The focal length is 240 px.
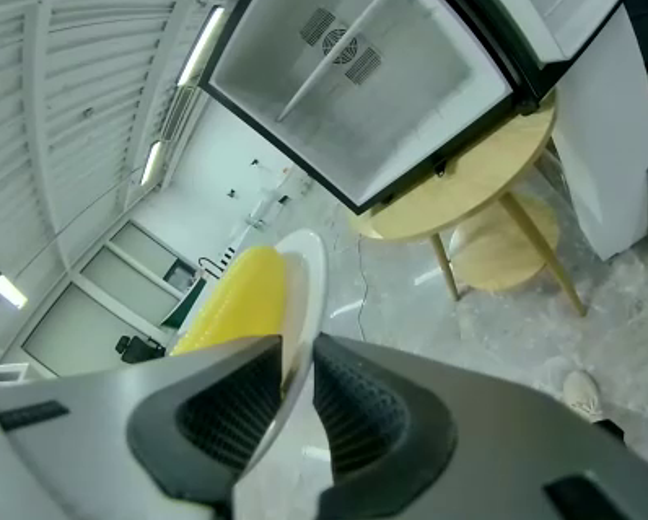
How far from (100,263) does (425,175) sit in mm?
5518

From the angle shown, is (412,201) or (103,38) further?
(103,38)

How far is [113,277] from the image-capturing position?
12.457 feet

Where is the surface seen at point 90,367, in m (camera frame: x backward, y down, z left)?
(-3.034, 1.990, 3.836)

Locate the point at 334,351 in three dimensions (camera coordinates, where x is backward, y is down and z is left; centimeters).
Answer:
(-9.6, 3.6, -0.4)

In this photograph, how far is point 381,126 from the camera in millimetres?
580

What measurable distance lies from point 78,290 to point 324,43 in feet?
17.514

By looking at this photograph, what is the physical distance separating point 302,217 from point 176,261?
10.315 feet

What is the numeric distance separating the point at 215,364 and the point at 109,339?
5.182 m

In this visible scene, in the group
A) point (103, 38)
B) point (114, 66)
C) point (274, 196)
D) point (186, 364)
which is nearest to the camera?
point (186, 364)

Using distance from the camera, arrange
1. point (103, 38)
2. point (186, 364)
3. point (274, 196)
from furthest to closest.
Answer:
point (274, 196) > point (103, 38) > point (186, 364)

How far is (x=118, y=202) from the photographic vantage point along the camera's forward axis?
3821 millimetres

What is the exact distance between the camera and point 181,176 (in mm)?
4596

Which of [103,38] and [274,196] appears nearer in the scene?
[103,38]

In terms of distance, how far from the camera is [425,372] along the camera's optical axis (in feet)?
0.257

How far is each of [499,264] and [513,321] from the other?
284mm

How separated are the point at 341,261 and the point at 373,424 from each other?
6.297 ft

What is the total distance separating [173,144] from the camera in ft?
12.629

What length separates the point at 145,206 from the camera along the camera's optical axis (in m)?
4.456

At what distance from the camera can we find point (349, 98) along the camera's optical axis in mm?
541

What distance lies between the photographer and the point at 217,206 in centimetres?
495.0

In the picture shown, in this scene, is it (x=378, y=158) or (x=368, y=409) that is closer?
(x=368, y=409)

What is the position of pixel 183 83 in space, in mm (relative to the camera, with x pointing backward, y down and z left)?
(-2590, -2441, 1976)
